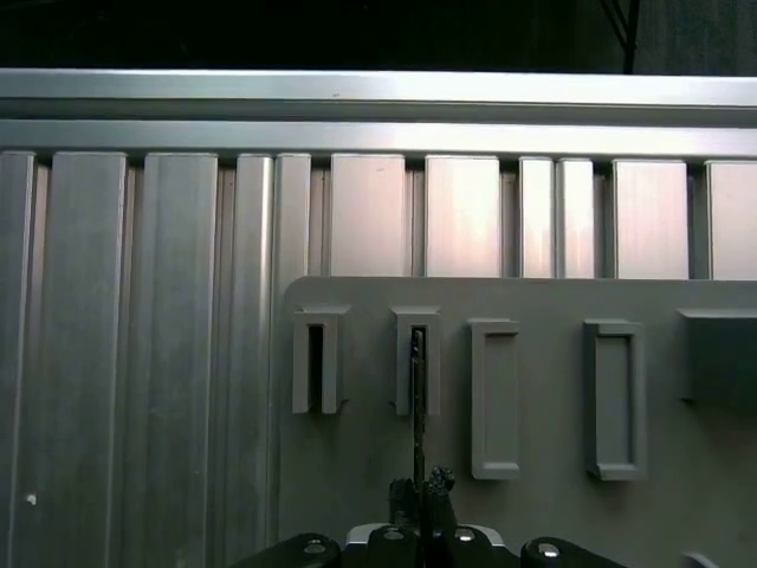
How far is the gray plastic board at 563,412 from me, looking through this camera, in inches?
7.3 inches or so.
